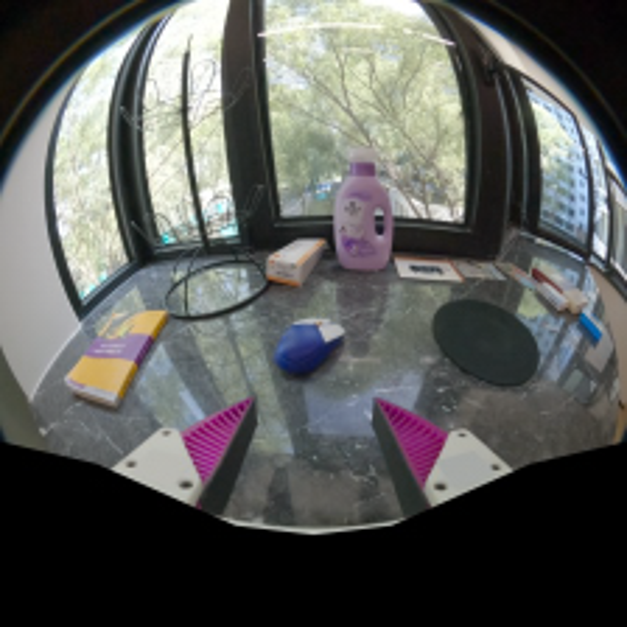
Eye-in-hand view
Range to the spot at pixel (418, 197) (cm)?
56.8 centimetres
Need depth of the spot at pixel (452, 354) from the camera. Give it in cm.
30.6 centimetres
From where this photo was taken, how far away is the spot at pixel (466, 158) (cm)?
46.3 centimetres
